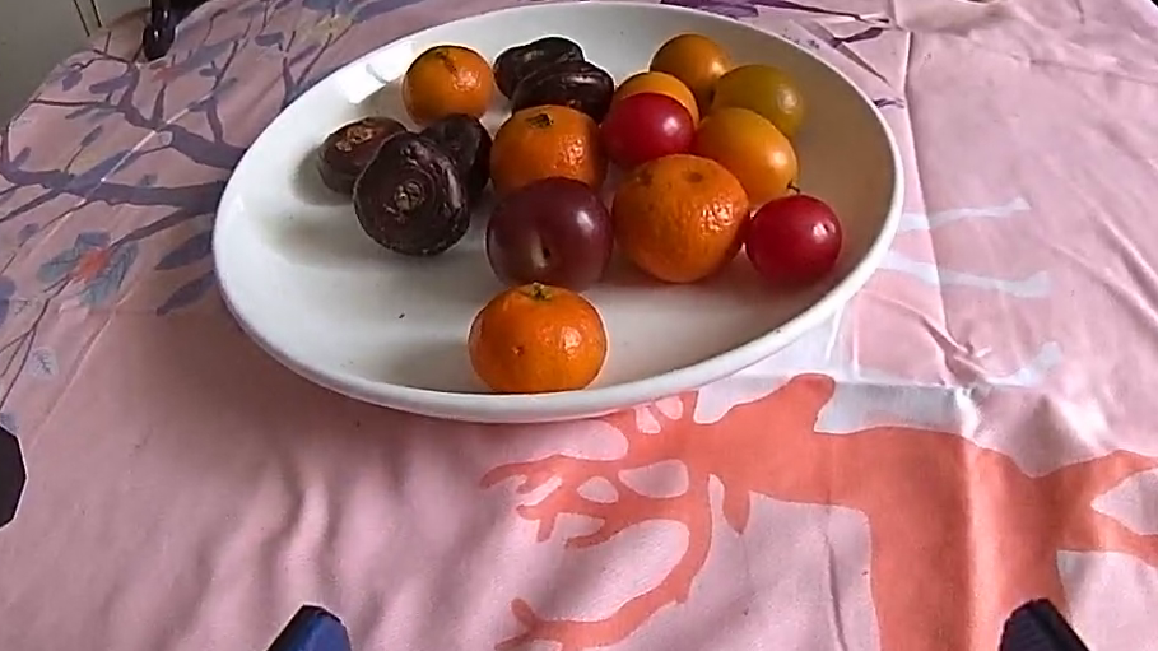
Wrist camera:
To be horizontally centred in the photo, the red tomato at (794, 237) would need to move left.
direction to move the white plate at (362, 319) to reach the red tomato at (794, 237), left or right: right
